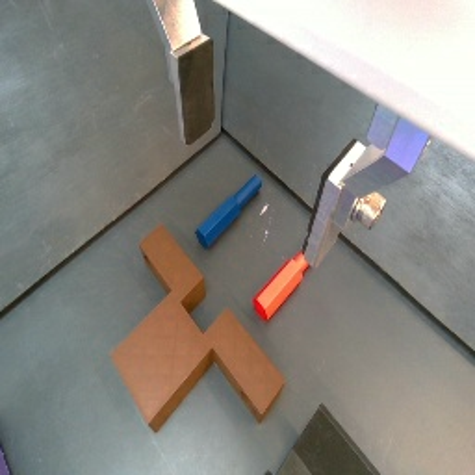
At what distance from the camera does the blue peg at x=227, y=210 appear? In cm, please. That's 34.3 centimeters.
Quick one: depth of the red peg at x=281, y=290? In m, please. The camera is 0.297 meters from the red peg at x=281, y=290.
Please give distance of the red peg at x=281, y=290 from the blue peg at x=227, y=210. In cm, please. Close to 9.7 centimeters.
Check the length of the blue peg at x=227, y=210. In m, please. 0.101 meters end to end.
